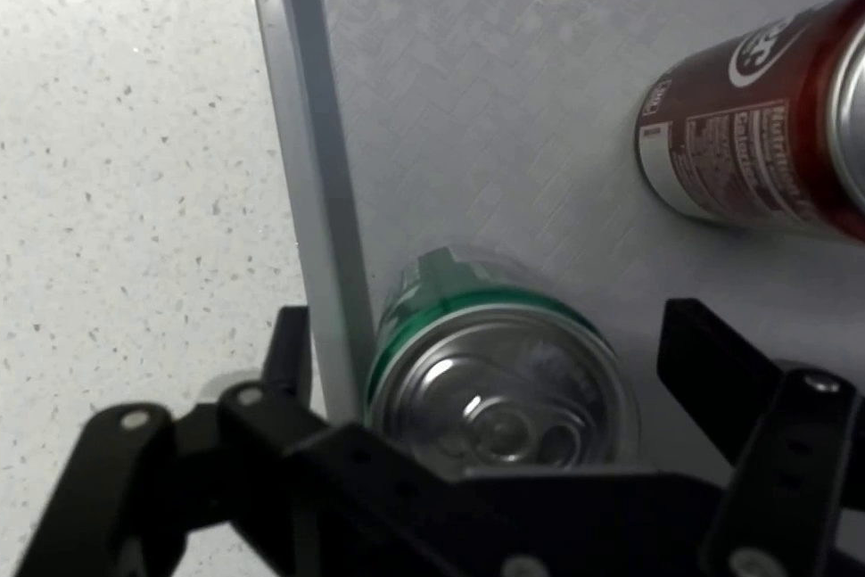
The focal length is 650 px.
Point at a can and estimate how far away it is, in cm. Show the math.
Position in the image: (498, 390)
Edge pixels: (372, 369), (609, 347)
Size in pixels = √((609 − 372)² + (369 − 347)²) = 238 px
True size ≈ 5.0 cm
Depth = focal length × true size ÷ size in pixels = 650 × 5.0 ÷ 238 = 13.7 cm
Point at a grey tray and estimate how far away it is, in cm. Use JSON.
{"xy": [470, 53], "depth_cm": 22.3}
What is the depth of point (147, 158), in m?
0.236
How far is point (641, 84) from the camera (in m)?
0.222
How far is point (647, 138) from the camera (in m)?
0.206
